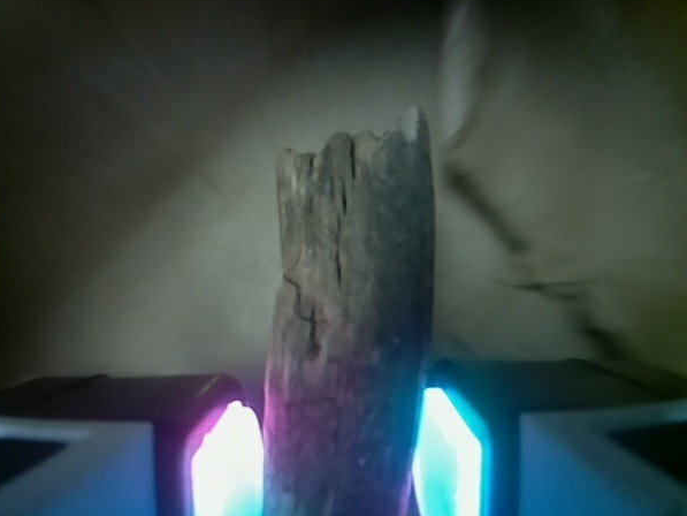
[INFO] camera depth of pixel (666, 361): 0.095 meters
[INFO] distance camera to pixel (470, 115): 0.102 meters
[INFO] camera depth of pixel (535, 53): 0.102 meters
